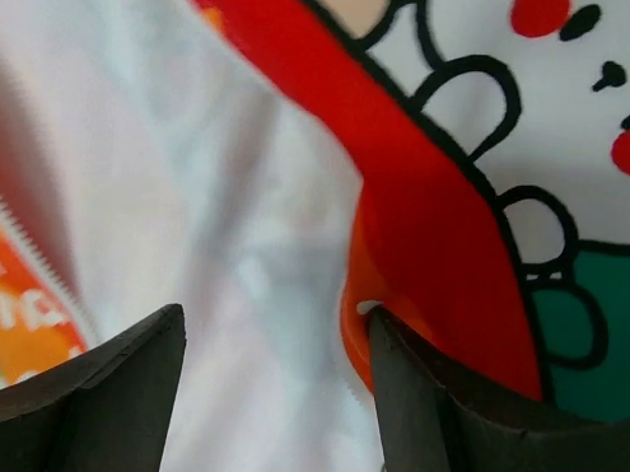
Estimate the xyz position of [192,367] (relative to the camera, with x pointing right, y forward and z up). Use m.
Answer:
(-0.053, 0.212, -0.057)

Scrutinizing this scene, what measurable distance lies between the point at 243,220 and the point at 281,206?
0.016 m

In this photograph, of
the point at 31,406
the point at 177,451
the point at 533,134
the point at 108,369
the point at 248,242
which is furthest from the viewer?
the point at 177,451

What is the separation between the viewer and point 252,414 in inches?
8.25

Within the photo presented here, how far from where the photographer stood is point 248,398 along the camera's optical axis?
0.207 m

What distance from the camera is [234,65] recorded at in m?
0.163

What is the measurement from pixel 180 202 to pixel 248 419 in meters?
0.097

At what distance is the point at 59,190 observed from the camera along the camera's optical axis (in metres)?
0.202

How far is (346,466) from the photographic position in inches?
8.01

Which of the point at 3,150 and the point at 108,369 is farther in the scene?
the point at 3,150

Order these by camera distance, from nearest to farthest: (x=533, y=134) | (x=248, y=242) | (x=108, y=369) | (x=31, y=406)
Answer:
1. (x=31, y=406)
2. (x=108, y=369)
3. (x=533, y=134)
4. (x=248, y=242)

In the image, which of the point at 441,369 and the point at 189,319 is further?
the point at 189,319

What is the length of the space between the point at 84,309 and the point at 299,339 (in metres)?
0.104

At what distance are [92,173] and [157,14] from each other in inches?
2.65

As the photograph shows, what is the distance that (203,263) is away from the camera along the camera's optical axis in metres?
0.192

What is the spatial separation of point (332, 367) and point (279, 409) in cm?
3.4

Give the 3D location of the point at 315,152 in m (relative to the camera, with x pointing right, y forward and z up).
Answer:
(0.000, 0.164, 0.027)

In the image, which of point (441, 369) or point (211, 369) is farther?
point (211, 369)

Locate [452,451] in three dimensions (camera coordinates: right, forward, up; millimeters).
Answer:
(19, 70, -30)

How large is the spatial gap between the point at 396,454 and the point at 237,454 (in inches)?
5.41

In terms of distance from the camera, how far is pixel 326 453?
0.205 meters

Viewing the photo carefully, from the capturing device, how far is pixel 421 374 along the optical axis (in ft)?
0.301

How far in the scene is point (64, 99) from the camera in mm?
187
